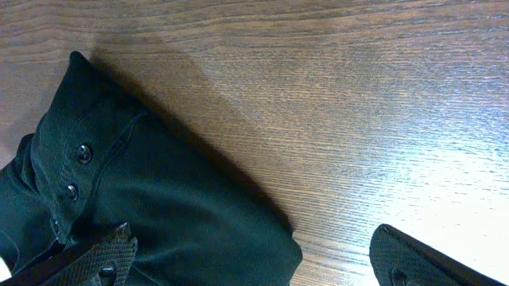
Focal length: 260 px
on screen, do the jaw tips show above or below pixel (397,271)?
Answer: Above
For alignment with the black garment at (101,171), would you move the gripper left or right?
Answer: Left
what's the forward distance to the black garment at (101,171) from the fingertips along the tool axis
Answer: 76 millimetres
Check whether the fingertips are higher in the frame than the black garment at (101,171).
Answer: No
